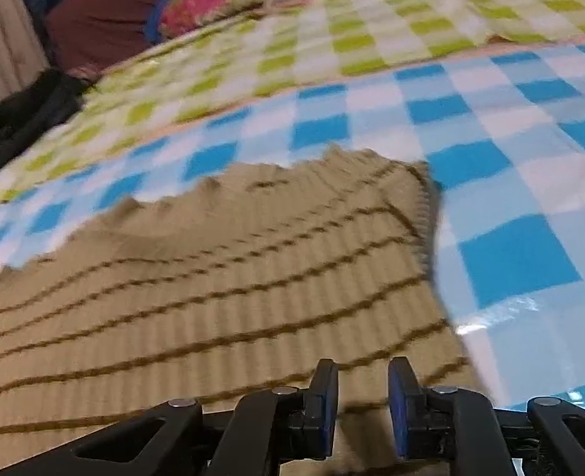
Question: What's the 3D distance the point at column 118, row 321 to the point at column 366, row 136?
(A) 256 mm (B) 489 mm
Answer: A

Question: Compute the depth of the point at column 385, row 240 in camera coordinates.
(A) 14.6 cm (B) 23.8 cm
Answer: B

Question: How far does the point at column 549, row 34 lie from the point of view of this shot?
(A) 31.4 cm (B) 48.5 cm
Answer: B

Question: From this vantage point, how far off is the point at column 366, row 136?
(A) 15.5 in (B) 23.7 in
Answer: A

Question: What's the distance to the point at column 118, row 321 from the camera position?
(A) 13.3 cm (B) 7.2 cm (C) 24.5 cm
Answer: C

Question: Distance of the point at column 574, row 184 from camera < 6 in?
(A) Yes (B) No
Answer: B

